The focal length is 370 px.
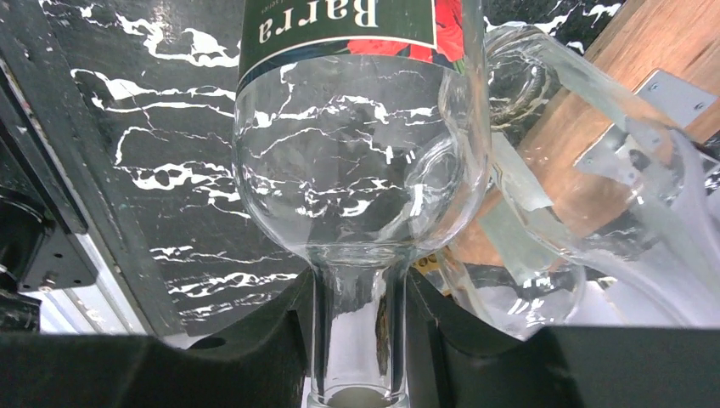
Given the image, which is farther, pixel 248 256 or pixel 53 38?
pixel 248 256

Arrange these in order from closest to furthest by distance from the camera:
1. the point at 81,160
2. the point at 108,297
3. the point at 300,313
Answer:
the point at 300,313 → the point at 81,160 → the point at 108,297

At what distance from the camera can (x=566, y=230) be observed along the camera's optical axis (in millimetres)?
235

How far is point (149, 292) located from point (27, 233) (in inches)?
5.79

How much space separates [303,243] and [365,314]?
1.13 inches

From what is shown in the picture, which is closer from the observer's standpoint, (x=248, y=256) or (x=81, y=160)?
(x=81, y=160)

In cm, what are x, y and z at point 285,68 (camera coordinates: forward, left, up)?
(9.7, 2.0, 3.7)

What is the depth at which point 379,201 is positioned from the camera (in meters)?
0.100

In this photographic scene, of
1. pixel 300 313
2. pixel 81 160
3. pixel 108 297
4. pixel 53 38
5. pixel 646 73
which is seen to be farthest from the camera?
pixel 108 297

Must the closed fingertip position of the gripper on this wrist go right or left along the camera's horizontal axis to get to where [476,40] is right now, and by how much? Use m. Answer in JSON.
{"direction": "right", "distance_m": 0.038}

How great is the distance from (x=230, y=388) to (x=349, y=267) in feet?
0.204

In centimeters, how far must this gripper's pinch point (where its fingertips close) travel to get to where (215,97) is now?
17.0

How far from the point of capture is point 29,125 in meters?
0.240

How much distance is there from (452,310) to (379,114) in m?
0.051

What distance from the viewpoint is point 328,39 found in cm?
9.4

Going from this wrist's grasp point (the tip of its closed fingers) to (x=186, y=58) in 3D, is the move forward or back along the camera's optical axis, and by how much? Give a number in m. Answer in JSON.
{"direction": "forward", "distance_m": 0.079}

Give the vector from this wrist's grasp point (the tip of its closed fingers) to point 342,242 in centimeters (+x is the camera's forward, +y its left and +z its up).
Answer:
(-4.3, 0.3, 0.9)

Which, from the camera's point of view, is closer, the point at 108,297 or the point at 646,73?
the point at 646,73

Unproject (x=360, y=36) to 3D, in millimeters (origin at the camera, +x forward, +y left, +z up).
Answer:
(93, 0, 43)

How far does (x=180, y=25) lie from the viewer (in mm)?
214

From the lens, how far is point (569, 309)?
264 mm

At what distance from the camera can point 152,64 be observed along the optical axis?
0.743ft

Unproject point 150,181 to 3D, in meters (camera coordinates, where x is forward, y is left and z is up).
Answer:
(0.291, 0.167, 0.021)

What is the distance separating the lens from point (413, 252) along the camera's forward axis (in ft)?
0.369

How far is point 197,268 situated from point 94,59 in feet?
0.738

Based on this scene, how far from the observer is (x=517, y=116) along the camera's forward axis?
301 millimetres

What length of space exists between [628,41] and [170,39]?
32.4 centimetres
